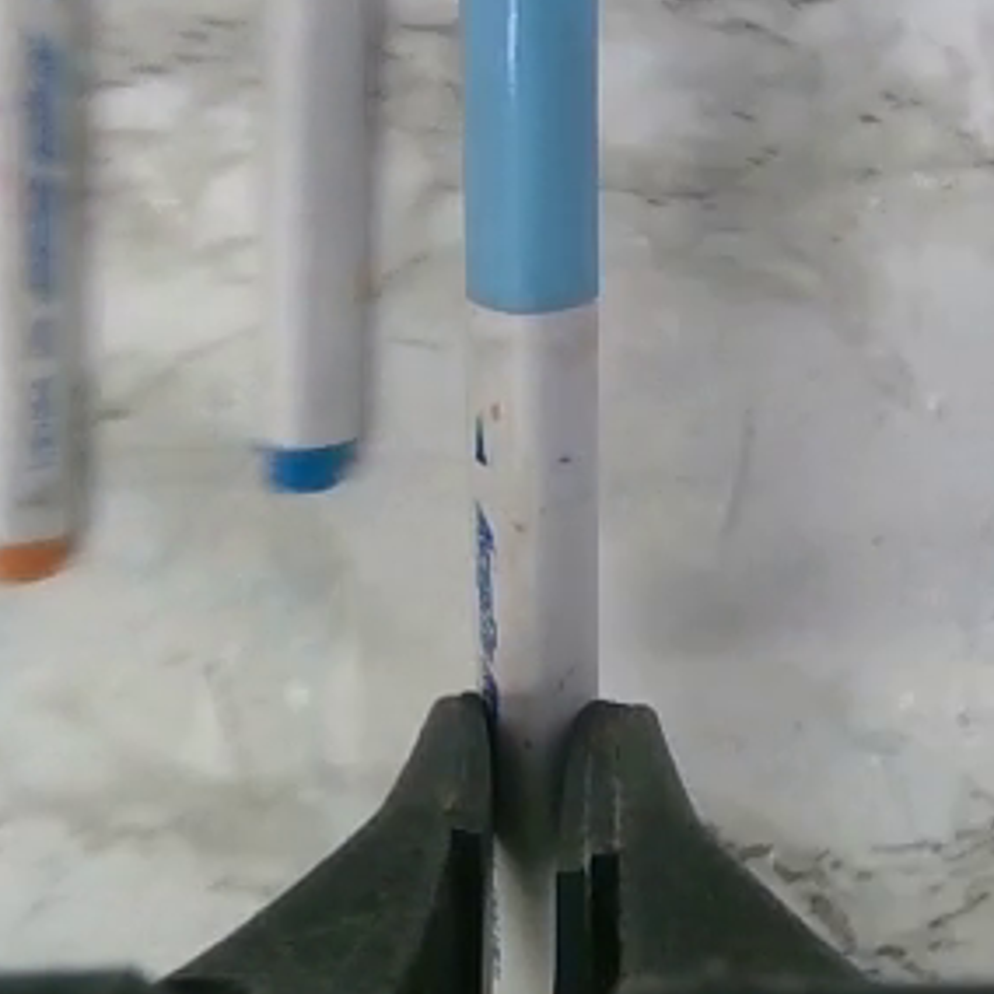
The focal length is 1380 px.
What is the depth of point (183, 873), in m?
0.211
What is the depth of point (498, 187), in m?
0.122
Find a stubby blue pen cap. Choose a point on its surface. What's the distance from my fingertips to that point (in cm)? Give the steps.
Where the fingertips would meet: pixel (548, 725), depth ≈ 14.9 cm
Stubby blue pen cap: pixel (523, 8), depth ≈ 11.8 cm
Ahead = object depth - fingertip depth = 11.8 - 14.9 = -3.1 cm
Right of the fingertips ≈ -0.1 cm
Down from the fingertips ≈ -6.5 cm
Total distance = sqrt(ahead^2 + right^2 + down^2) = sqrt((-3.1)^2 + (-0.1)^2 + (-6.5)^2) = 7.2 cm
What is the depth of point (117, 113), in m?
0.179
